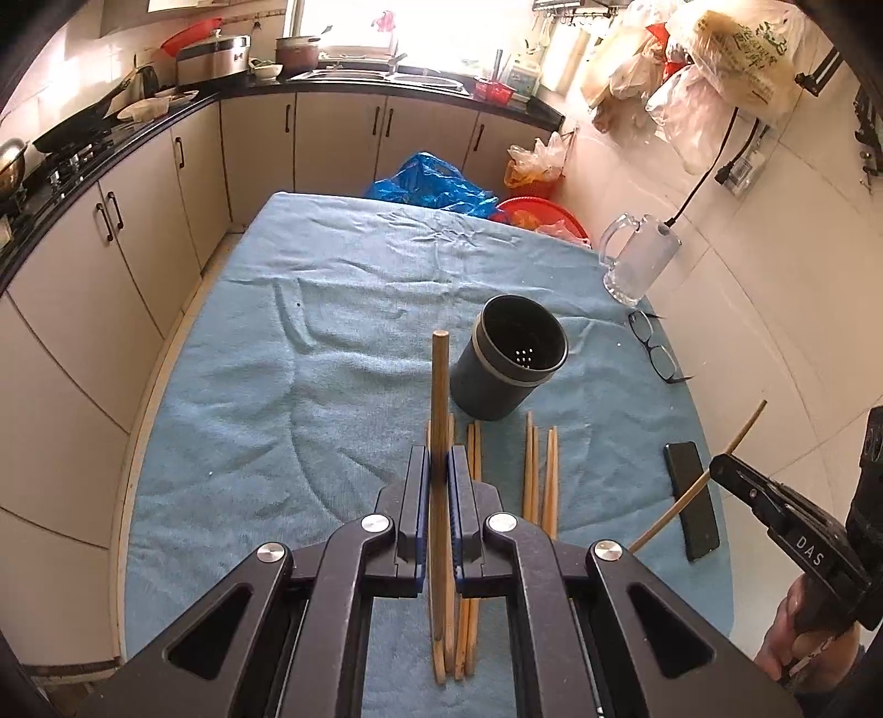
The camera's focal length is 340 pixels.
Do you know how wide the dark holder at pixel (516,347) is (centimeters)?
7.1 cm
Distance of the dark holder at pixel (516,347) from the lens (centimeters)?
31.3 cm
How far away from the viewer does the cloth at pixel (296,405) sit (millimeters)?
293 mm
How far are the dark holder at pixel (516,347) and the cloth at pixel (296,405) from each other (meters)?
0.213 m
